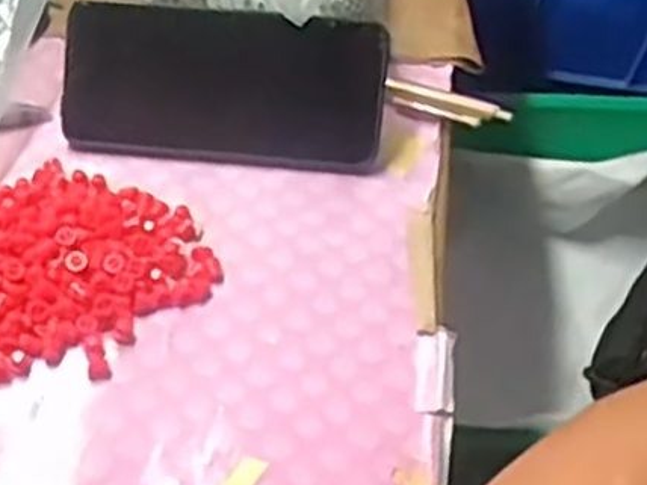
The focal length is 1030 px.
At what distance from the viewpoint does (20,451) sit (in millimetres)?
423

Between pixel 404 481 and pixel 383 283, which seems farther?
pixel 383 283

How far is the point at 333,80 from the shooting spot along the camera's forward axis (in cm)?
54.6

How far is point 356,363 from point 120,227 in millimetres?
130

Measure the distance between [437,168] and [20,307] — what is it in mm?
228

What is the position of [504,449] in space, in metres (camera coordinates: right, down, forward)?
(0.120, 0.139, 0.718)

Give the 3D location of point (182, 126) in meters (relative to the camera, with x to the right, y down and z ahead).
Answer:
(-0.077, -0.064, 0.559)

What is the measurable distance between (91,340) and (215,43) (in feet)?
0.572

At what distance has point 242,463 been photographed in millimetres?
428

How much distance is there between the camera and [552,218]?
38.46 inches

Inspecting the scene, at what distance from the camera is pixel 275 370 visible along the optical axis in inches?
18.14

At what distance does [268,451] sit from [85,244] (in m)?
0.134

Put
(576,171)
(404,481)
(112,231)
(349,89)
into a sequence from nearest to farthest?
(404,481)
(112,231)
(349,89)
(576,171)

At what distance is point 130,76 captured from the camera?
54.8 cm

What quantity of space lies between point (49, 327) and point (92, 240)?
51 millimetres

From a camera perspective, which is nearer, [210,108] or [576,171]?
[210,108]

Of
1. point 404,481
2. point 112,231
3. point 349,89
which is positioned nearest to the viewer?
point 404,481

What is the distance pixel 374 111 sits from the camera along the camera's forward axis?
1.806 ft

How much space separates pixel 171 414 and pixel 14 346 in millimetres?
77

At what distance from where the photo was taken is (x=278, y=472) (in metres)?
0.428

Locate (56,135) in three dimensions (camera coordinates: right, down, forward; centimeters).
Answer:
(-14.5, -5.8, 54.8)

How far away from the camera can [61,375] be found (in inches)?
17.73

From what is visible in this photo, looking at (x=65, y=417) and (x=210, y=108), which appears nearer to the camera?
(x=65, y=417)
